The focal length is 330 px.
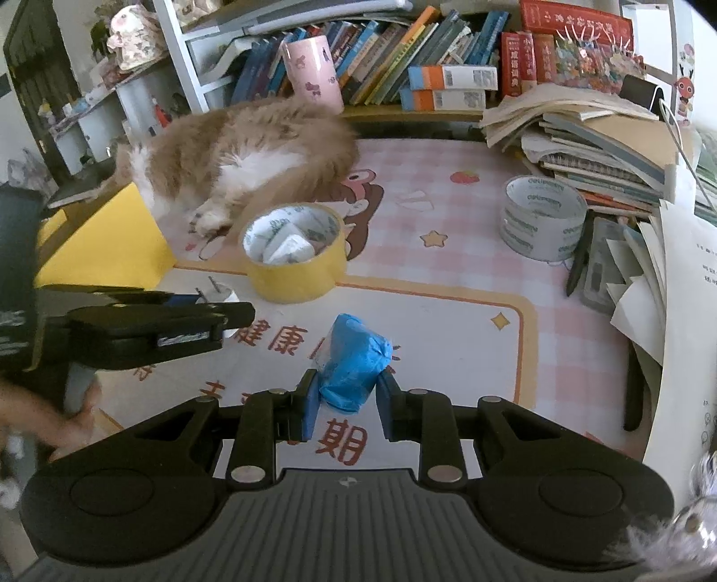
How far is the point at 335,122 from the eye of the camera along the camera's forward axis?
454mm

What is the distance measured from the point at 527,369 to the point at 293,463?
15.9 cm

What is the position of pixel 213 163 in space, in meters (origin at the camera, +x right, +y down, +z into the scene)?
(-0.184, -0.188, 0.416)

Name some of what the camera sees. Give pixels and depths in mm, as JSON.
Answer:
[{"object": "worktop", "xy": [448, 323], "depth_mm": 233}]

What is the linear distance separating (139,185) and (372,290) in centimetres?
44.5

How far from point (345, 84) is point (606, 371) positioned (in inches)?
25.02

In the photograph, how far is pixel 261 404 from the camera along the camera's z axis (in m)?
0.09

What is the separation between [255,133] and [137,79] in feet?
2.66

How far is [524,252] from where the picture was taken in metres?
0.26

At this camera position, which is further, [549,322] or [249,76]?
[249,76]

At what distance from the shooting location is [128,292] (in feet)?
0.64

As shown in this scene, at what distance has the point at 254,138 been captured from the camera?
0.41 m

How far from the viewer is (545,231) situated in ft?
0.77

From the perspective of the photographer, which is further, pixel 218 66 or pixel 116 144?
pixel 116 144

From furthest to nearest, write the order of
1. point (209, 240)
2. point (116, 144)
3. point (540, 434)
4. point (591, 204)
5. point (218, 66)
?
point (116, 144), point (218, 66), point (209, 240), point (591, 204), point (540, 434)

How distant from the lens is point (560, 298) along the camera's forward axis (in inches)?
8.78

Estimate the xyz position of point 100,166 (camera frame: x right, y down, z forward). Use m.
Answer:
(-0.942, -0.503, 0.956)

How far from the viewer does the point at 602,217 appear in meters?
0.27
